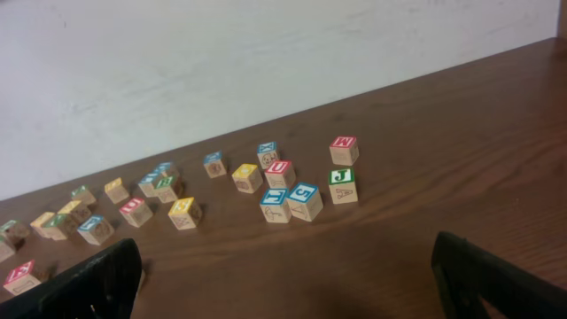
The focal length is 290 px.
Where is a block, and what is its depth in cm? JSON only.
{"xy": [304, 198], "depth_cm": 33.0}
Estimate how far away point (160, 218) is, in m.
0.435
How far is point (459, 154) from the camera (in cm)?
36.2
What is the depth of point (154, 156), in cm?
64.4
